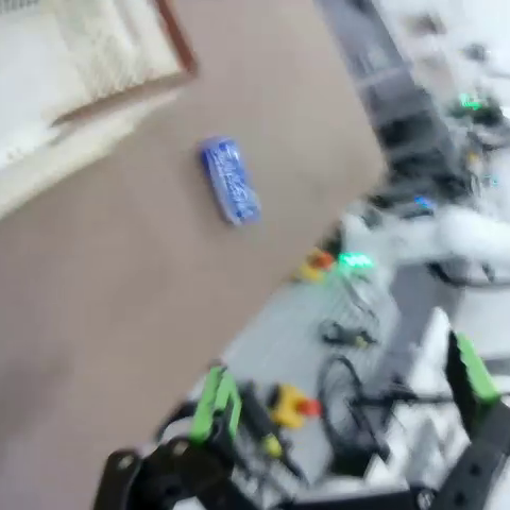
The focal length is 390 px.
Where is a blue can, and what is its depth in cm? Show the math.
Pixel: (219, 153)
Edges: (213, 138), (247, 223)
Size in the image = sqrt((247 - 213)**2 + (223 - 138)**2) = 92 px
Physical size ~ 14.1 cm
Distance from the camera = focal length * physical size / size in the image = 390 * 14.1 / 92 = 59.8 cm
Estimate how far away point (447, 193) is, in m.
2.935
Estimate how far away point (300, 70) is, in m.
0.821
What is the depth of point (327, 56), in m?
0.930
